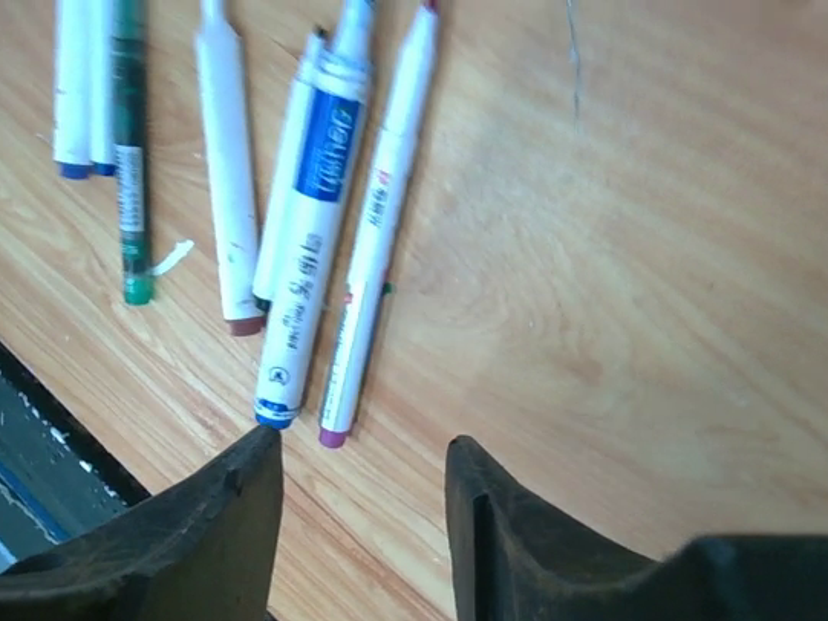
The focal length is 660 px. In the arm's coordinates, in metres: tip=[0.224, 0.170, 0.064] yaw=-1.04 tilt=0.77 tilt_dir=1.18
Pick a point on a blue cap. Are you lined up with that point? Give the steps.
Blue cap: at (77, 172)
Where the gripper would land, going straight down: (457, 382)
Error right in the image ≈ -0.154 m
Error up in the image ≈ 0.060 m
Image right, in the arm's axes = (cos(yaw), sin(yaw)) = (cos(-1.04), sin(-1.04)) = (0.506, -0.862)
Image up, in the arm's axes = (-sin(yaw), cos(yaw)) = (0.862, 0.506)
Move = error right · image right + error up · image up = -0.154 · (0.506, -0.862) + 0.060 · (0.862, 0.506) = (-0.026, 0.163) m
New position = tip + move = (0.224, 0.170) + (-0.026, 0.163) = (0.198, 0.333) m
Distance to move = √((-0.026)² + 0.163²) = 0.165 m
Lined up (within 0.02 m)? 0.165 ≥ 0.02, so no
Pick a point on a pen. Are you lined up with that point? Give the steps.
Pen: at (339, 103)
Where the gripper would land, going straight down: (457, 382)
Error right in the image ≈ -0.029 m
Error up in the image ≈ 0.076 m
Image right, in the arm's axes = (cos(yaw), sin(yaw)) = (cos(-1.04), sin(-1.04)) = (0.506, -0.862)
Image up, in the arm's axes = (-sin(yaw), cos(yaw)) = (0.862, 0.506)
Move = error right · image right + error up · image up = -0.029 · (0.506, -0.862) + 0.076 · (0.862, 0.506) = (0.051, 0.063) m
New position = tip + move = (0.224, 0.170) + (0.051, 0.063) = (0.275, 0.233) m
Distance to move = √(0.051² + 0.063²) = 0.081 m
Lined up (within 0.02 m)? 0.081 ≥ 0.02, so no
